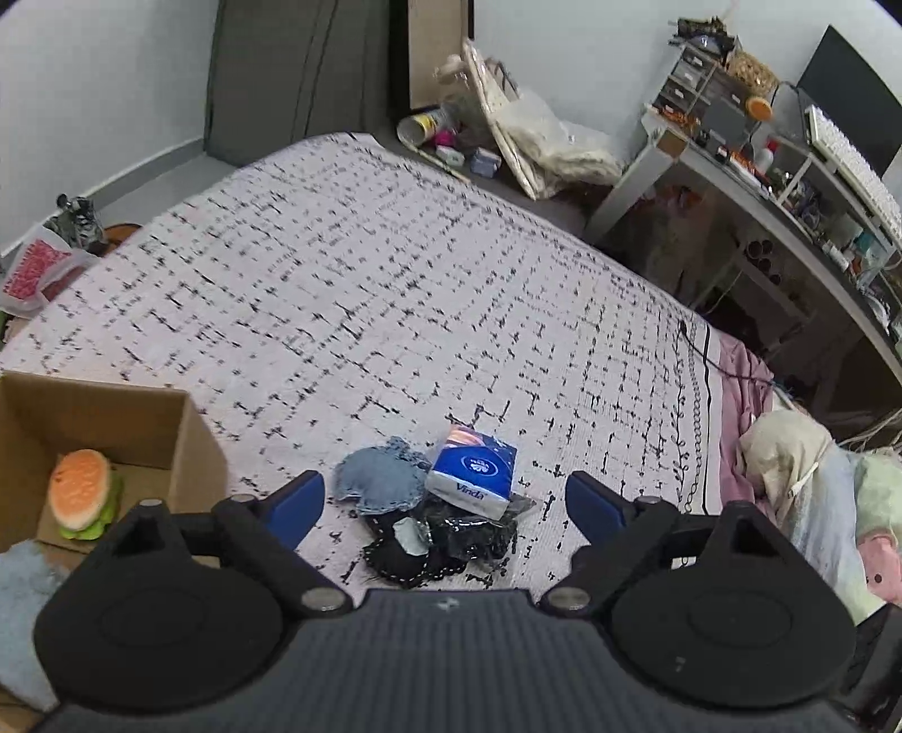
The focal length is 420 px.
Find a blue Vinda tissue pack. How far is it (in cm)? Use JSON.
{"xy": [474, 471], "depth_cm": 25.8}
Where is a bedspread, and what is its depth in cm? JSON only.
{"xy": [395, 282], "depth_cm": 41.7}
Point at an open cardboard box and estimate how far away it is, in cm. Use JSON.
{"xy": [186, 446], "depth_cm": 17.3}
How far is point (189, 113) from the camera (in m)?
1.094
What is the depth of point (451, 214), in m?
0.531
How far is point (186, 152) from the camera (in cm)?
119.5
